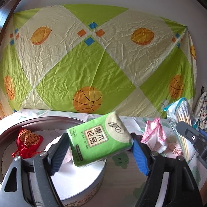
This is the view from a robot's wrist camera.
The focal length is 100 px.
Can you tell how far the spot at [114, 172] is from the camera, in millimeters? 175
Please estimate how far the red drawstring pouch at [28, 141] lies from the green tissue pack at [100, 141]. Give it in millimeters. 210
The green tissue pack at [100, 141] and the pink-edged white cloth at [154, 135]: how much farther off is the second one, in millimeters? 124
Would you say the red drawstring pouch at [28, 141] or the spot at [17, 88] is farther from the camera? spot at [17, 88]
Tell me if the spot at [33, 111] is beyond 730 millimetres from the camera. no
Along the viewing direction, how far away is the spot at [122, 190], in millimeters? 128
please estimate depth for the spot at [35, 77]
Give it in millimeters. 424
